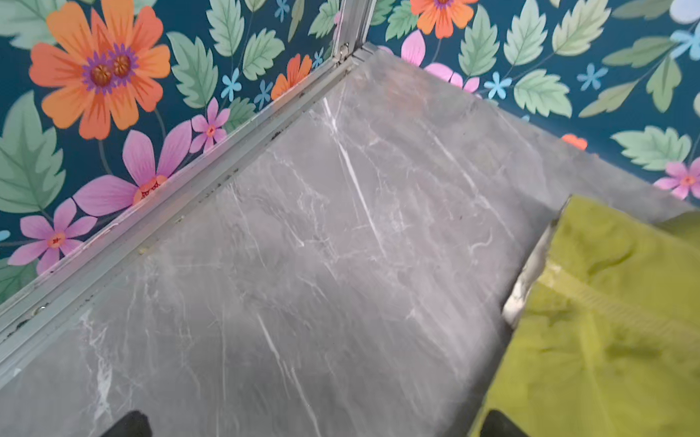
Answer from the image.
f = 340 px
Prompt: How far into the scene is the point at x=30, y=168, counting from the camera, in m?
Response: 0.208 metres

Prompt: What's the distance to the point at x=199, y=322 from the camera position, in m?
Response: 0.210 metres

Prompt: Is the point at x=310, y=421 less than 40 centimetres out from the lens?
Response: yes

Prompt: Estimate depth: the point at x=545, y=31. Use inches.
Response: 17.4 inches

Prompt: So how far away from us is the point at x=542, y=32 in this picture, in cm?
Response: 44.4 centimetres

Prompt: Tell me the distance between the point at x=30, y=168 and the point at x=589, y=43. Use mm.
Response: 564 millimetres

